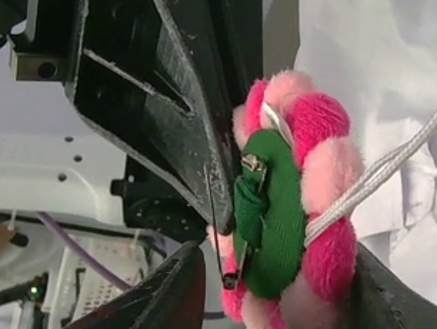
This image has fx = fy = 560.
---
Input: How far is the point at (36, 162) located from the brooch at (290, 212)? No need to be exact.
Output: 36cm
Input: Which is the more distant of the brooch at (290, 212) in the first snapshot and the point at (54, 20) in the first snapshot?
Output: the point at (54, 20) in the first snapshot
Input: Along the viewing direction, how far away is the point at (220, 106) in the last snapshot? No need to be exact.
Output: 16cm
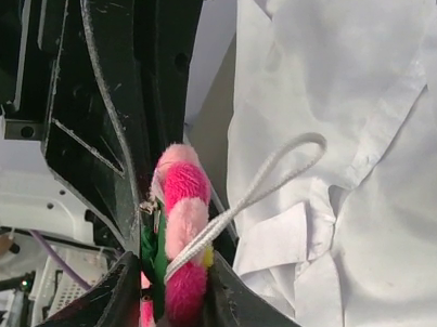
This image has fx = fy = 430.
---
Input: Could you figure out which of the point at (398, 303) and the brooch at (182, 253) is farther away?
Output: the point at (398, 303)
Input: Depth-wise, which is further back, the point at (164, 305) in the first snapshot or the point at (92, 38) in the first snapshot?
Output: the point at (92, 38) in the first snapshot
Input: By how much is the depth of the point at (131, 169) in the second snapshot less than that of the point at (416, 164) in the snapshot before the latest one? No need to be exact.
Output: 19cm
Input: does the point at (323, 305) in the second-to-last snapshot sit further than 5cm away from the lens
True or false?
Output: true
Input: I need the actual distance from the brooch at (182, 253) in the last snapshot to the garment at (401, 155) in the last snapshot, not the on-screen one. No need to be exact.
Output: 23cm
